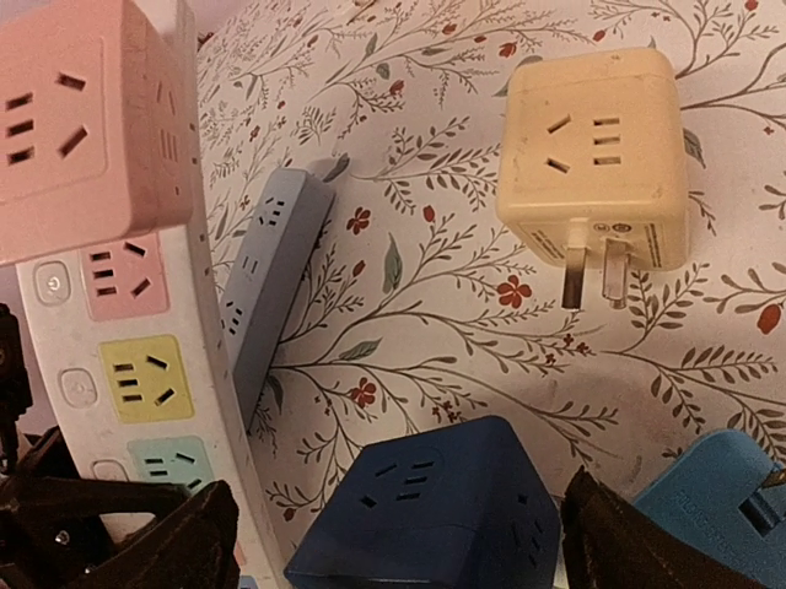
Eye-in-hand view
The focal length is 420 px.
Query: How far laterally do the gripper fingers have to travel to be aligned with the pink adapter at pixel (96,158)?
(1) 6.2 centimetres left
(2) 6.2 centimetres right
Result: (1) 6.2 centimetres left
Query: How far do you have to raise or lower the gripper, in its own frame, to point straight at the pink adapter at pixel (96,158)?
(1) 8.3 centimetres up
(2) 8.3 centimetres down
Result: (1) 8.3 centimetres up
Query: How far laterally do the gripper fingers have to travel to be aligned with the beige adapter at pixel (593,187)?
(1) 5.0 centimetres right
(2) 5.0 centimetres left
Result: (1) 5.0 centimetres right
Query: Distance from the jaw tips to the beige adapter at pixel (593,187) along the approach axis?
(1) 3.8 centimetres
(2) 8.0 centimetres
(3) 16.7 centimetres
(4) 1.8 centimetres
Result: (1) 3.8 centimetres
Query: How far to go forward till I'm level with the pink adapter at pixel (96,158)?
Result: 1.0 centimetres
